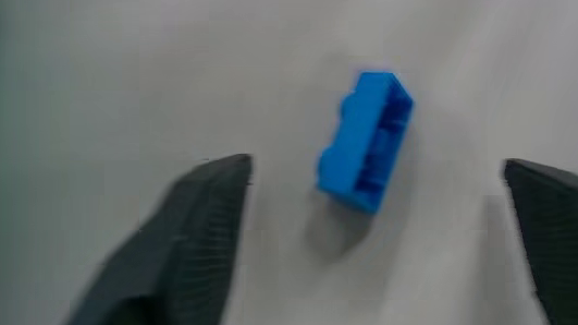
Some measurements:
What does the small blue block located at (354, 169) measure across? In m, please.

Around 0.016 m across.

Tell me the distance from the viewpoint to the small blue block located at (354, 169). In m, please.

0.100 m, roughly.

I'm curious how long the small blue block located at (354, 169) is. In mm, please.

About 34 mm.

